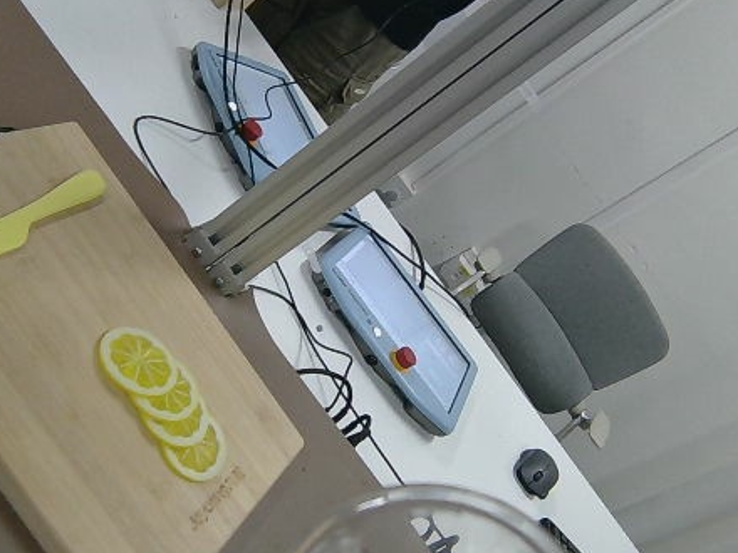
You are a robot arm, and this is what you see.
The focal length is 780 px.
- Work out how far the spot at (x=398, y=148) is from the camera's viewpoint. I need it in centimeters. Number only.
= 59
- I'm wondering how far the spot at (x=398, y=148) is from the spot at (x=608, y=337). I need it in centimeters. Number only.
= 172
- Which is nearest the camera out of the spot at (x=608, y=337) and the spot at (x=579, y=19)?
= spot at (x=579, y=19)
- What's the z-distance of the spot at (x=577, y=344) from the camera in centimeters? Number only.
= 221
- Estimate the distance that separates the spot at (x=260, y=208) and the spot at (x=730, y=436). I need it in centimeters. Number only.
= 242
- Quick check: how far is the spot at (x=577, y=344) from the spot at (x=579, y=19) in centimeters? Number only.
= 178
- Order the spot at (x=730, y=436) and the spot at (x=639, y=319) by distance to the camera: which is closest?
= spot at (x=639, y=319)
- Camera distance of the spot at (x=260, y=208) in centimeters? Number only.
= 64
